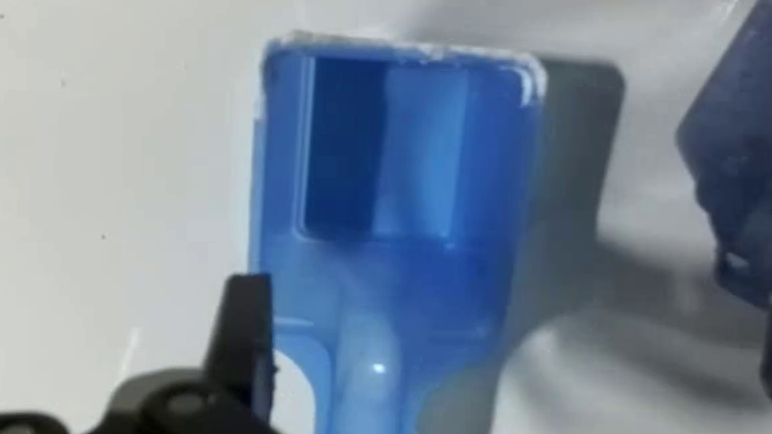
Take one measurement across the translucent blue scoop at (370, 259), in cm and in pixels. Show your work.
Physical size ≈ 6.8 cm
Opposite edges: (253, 246), (510, 275)
Size in the image = sqrt((510 - 253)^2 + (275 - 246)^2) = 259 px
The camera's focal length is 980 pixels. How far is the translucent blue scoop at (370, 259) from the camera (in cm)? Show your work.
Distance = focal length * physical size / size in the image = 980 * 6.8 / 259 = 25.7 cm
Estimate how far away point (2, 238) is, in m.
0.278
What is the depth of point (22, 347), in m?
0.291
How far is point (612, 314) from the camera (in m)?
0.285
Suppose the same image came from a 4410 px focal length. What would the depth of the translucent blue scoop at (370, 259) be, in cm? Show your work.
Distance = focal length * physical size / size in the image = 4410 * 6.8 / 259 = 115.8 cm
